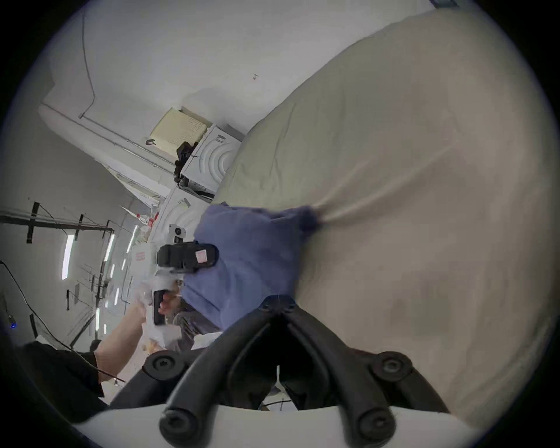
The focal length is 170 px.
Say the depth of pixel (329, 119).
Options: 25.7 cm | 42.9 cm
25.7 cm
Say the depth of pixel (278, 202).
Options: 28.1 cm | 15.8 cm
28.1 cm
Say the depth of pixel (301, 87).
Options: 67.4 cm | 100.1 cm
67.4 cm
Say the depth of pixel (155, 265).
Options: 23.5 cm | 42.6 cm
23.5 cm
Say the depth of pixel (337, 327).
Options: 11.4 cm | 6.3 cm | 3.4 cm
11.4 cm
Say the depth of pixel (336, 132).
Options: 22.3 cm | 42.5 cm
22.3 cm
